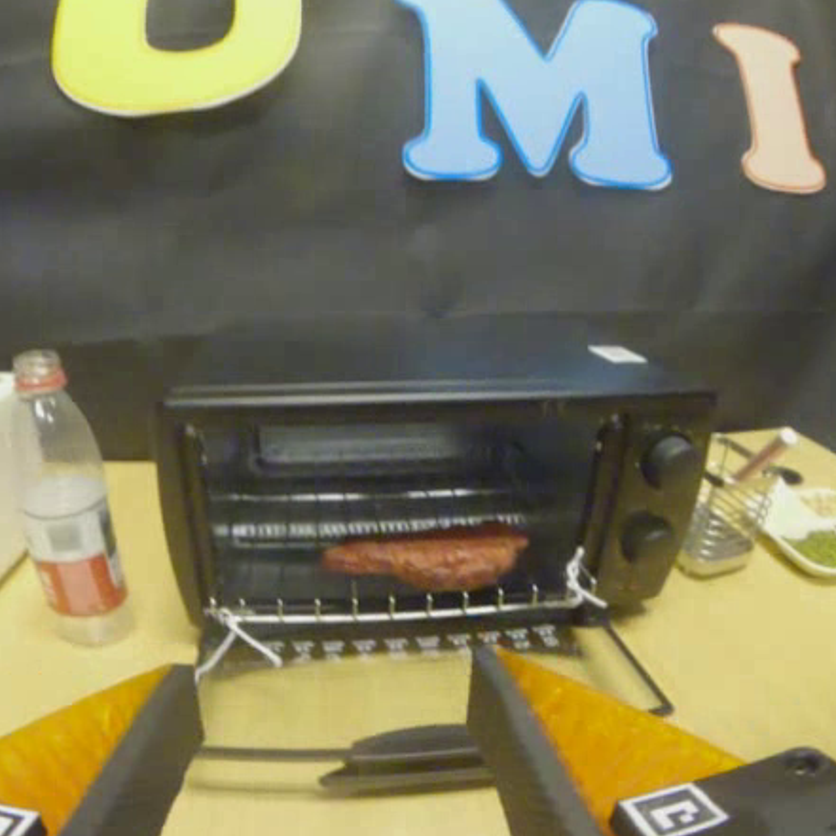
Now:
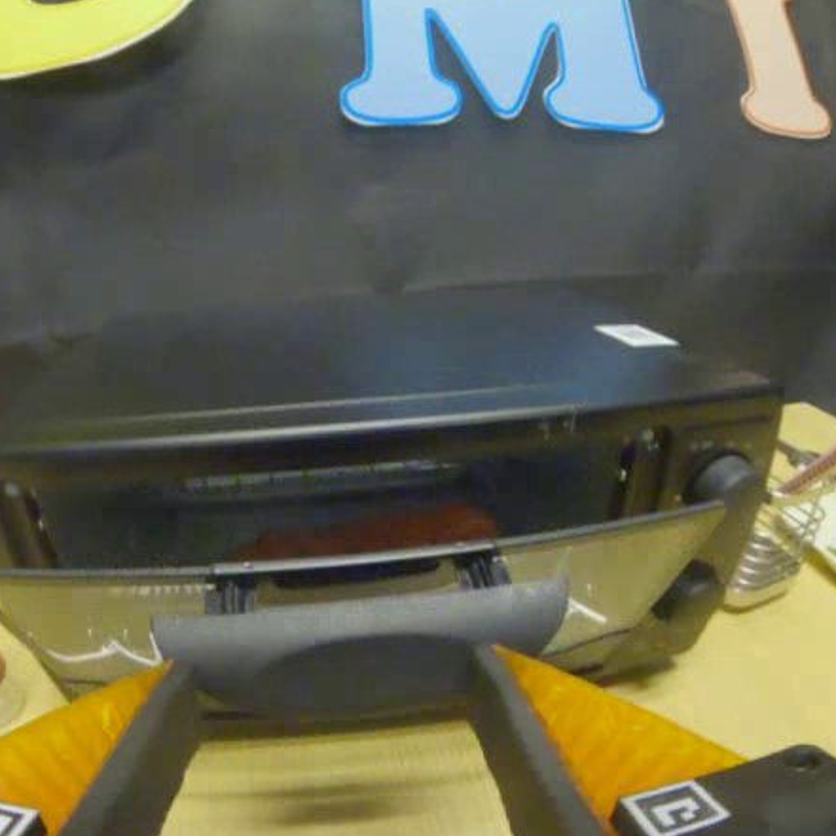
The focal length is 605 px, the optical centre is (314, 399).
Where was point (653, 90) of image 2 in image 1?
[664, 151]
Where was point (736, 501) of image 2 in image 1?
[677, 469]
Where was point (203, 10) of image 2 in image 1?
[294, 69]
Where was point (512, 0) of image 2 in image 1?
[549, 72]
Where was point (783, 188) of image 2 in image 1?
[776, 236]
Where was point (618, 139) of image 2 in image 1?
[631, 195]
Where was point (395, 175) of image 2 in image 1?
[443, 220]
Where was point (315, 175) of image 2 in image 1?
[380, 217]
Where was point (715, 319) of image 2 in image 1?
[704, 351]
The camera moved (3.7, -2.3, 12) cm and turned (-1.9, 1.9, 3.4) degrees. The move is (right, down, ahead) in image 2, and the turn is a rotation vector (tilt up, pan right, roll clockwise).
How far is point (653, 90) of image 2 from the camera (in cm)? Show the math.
In image 1: (664, 151)
Lens distortion: too large to triangulate
Depth ~ 50.6 cm
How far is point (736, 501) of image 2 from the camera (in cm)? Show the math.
In image 1: (677, 469)
Lens distortion: too large to triangulate
Depth ~ 19.3 cm
